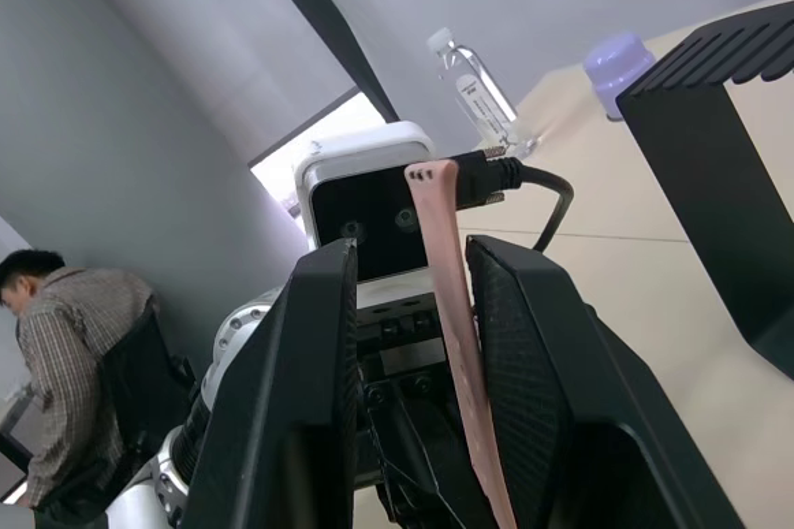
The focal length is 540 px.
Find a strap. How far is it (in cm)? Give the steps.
Position in the image: (446, 285)
Endpoints: (429, 161), (484, 492)
Size in pixels = sqrt((484 - 429)^2 + (492 - 161)^2) = 336 px
Physical size: about 5.9 cm
Depth = focal length * physical size / size in pixels = 540 * 5.9 / 336 = 9.5 cm
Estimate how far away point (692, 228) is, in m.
0.242
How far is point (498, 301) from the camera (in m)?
0.080
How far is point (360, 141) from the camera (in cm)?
16.4
